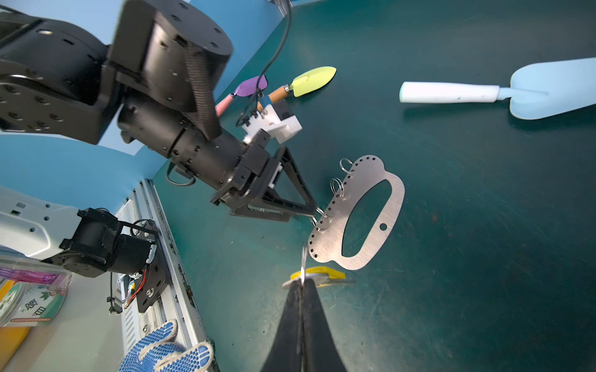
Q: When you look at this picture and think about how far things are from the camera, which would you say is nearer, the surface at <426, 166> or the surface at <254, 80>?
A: surface at <426, 166>
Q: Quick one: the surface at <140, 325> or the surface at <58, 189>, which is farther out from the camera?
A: surface at <58, 189>
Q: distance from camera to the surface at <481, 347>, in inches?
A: 6.4
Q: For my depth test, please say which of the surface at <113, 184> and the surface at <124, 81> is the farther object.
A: surface at <113, 184>
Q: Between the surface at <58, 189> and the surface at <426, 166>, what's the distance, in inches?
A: 33.3
